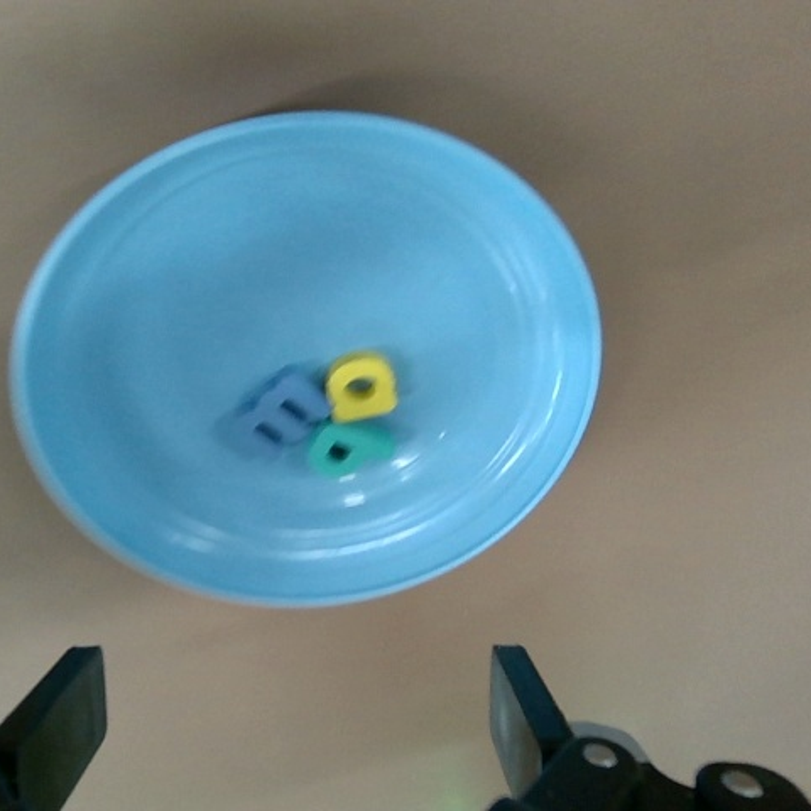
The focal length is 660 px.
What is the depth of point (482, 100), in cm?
19.8
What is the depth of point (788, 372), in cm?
27.1
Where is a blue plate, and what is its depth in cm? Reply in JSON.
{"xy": [271, 244], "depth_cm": 21.1}
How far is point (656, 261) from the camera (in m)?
0.236
